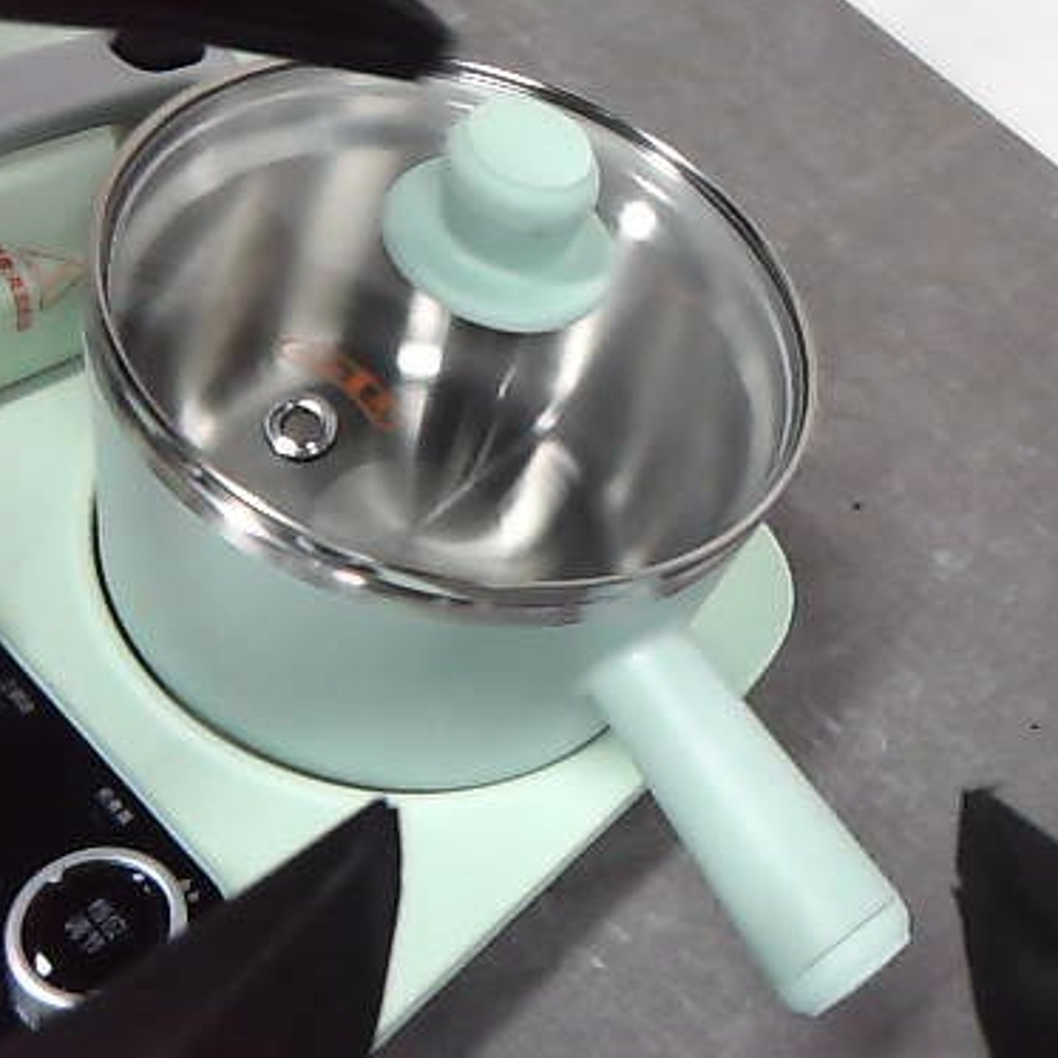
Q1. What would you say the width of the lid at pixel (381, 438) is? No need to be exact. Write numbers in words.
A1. one hundred fifty-three millimetres

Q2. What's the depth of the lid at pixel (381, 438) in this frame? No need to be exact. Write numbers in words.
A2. three hundred fifteen millimetres

